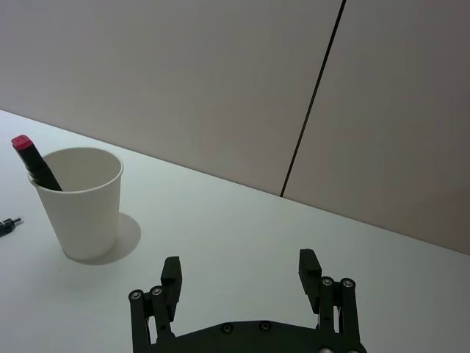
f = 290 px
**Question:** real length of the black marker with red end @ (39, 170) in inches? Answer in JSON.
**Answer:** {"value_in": 2.2}

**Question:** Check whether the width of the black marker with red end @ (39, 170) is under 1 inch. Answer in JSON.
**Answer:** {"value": true}

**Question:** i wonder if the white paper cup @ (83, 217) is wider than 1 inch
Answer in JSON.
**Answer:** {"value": true}

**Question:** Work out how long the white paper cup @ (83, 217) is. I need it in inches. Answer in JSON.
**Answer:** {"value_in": 5.0}

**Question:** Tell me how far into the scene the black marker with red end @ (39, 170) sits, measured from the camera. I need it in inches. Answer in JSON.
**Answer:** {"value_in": 10.3}

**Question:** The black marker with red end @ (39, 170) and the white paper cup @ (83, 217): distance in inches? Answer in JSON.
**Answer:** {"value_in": 2.4}

